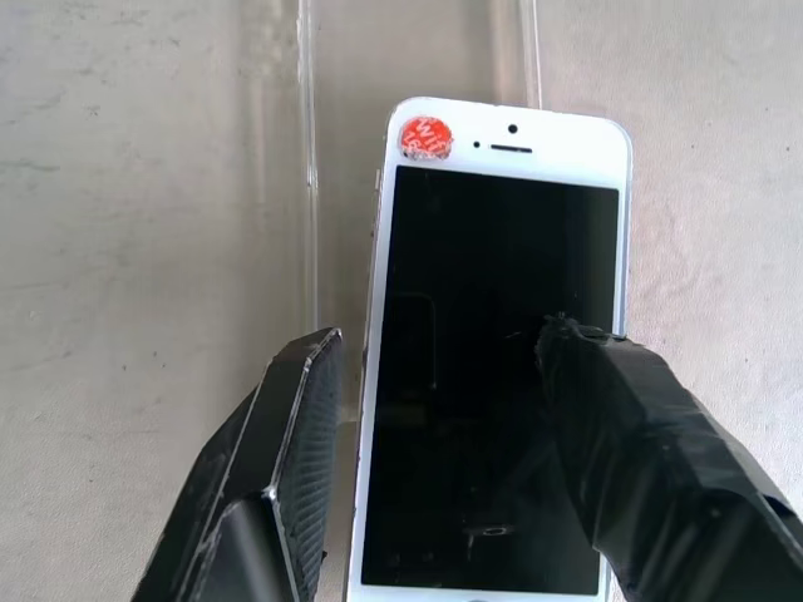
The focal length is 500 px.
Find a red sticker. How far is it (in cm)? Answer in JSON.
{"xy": [424, 138], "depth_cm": 10.4}
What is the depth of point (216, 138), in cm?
11.9
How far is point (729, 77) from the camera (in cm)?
13.2
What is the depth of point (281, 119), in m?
0.120
